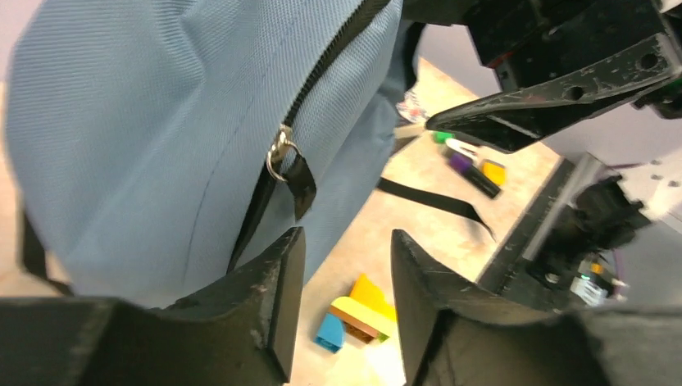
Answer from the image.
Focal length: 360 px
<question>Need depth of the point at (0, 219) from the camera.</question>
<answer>0.42 meters</answer>
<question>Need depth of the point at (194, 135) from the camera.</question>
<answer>0.15 meters</answer>
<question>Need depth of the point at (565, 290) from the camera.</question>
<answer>0.54 meters</answer>
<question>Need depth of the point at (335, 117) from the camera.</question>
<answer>0.14 meters</answer>
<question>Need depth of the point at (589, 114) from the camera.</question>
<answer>0.20 meters</answer>
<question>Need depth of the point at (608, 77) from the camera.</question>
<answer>0.18 meters</answer>
